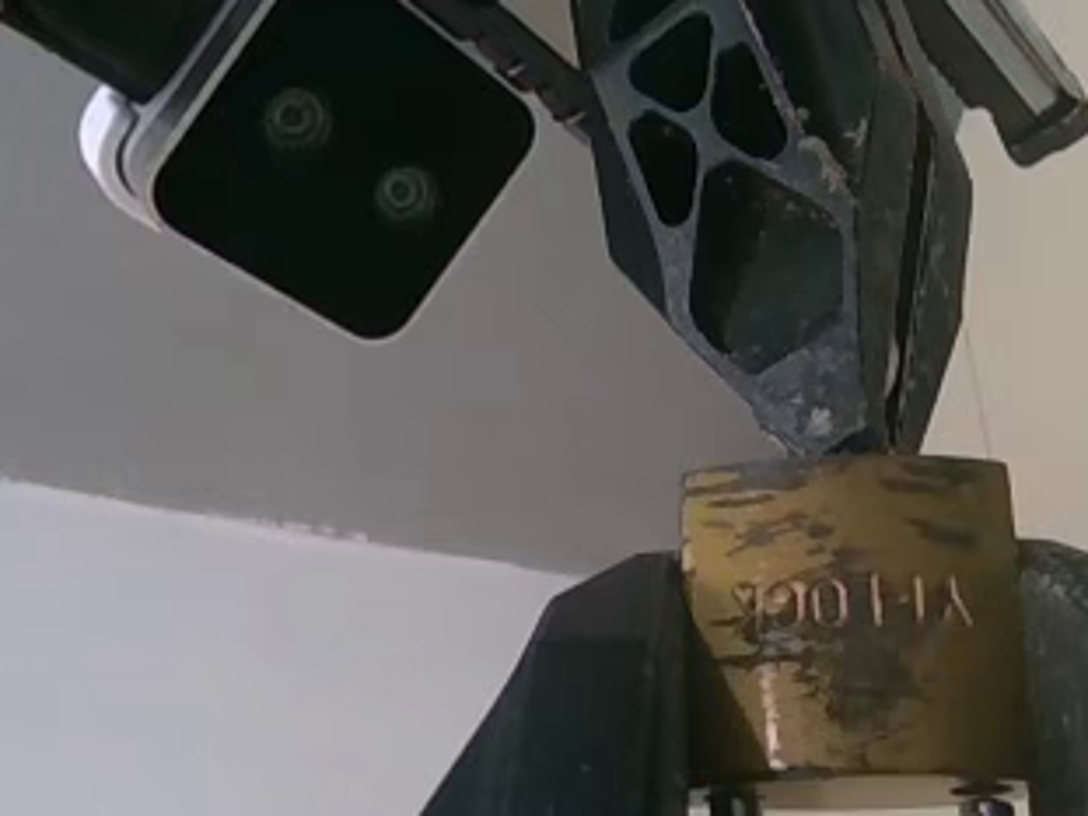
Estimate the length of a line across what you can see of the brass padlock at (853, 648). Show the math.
True size ~ 2.2 cm
Opposite edges: (843, 461), (860, 775)
Size in the image = sqrt((860 - 843)**2 + (775 - 461)**2) = 314 px
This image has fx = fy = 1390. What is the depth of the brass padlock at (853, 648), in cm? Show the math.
Distance from the camera = focal length * true size / size in the image = 1390 * 2.2 / 314 = 9.7 cm
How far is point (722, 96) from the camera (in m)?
0.11
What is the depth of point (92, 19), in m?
0.15
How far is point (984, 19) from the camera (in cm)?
17.1
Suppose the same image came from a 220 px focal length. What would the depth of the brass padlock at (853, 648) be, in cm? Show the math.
Distance from the camera = focal length * true size / size in the image = 220 * 2.2 / 314 = 1.5 cm
